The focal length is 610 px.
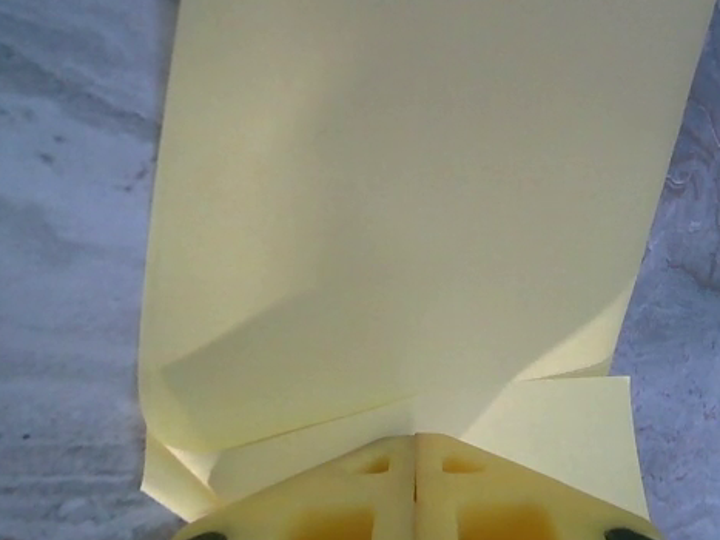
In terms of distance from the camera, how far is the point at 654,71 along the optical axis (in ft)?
0.387

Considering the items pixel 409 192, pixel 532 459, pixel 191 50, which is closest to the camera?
pixel 191 50

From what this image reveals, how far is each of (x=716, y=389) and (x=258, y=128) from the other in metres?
0.178

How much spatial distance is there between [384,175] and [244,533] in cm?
4.5

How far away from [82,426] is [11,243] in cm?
2.0

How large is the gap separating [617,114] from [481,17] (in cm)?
4.4

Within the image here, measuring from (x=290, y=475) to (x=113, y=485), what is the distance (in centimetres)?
2.3

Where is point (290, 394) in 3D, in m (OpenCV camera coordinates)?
(-0.009, 0.016, 0.079)

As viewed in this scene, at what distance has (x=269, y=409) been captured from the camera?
3.03 inches

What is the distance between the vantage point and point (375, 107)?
76 mm

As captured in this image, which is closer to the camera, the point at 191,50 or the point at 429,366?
the point at 191,50

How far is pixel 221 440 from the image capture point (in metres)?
0.074

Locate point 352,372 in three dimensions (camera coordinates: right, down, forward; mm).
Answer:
(-1, 14, 84)

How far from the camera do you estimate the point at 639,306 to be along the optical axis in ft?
0.449

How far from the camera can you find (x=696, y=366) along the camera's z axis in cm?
16.9

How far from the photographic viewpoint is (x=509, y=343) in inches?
4.18

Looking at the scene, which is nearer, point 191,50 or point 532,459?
point 191,50

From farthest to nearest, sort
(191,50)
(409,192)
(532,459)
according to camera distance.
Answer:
(532,459), (409,192), (191,50)

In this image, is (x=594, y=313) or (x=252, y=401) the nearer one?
(x=252, y=401)

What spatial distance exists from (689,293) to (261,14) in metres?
0.137

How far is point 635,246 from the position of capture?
129mm

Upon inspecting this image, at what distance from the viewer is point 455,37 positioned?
0.082 meters

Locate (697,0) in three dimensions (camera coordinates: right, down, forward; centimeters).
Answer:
(7.3, -5.8, 12.3)
